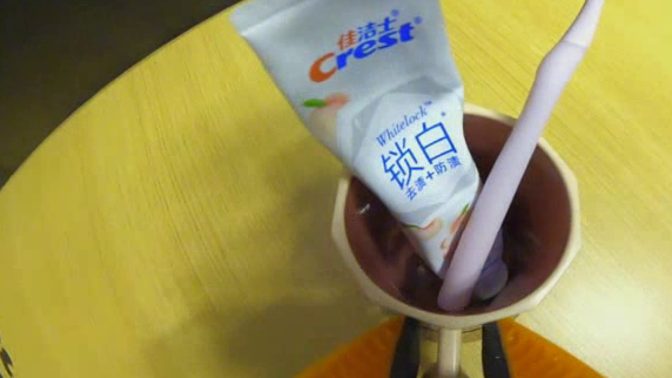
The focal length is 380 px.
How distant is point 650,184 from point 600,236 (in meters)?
0.067

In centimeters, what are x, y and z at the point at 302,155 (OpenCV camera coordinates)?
(-2.5, -2.6, 26.9)

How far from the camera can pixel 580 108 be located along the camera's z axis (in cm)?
23.9

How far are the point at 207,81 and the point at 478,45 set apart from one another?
238 mm

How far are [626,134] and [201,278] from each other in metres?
0.343

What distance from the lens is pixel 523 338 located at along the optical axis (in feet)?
0.342

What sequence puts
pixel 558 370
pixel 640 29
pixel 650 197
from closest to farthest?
pixel 558 370 → pixel 650 197 → pixel 640 29

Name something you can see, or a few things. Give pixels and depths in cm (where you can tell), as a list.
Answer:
- cup (552, 241)
- pale pink toothbrush (549, 88)
- toothpaste (373, 76)
- yellow wooden desktop (173, 217): 27.1 cm

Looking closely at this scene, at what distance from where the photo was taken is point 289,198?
259mm

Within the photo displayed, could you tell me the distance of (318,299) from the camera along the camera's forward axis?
23.4 cm

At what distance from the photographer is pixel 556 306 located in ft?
0.655

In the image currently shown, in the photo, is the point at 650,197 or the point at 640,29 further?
the point at 640,29

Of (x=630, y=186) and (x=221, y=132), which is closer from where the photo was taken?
(x=630, y=186)

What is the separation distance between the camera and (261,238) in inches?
9.97

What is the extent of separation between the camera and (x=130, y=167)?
0.969ft

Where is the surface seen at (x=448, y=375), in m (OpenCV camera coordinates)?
(0.030, 0.069, 0.104)

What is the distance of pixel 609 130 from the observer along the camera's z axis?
0.747 feet

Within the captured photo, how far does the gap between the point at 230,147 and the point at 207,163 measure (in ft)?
0.078
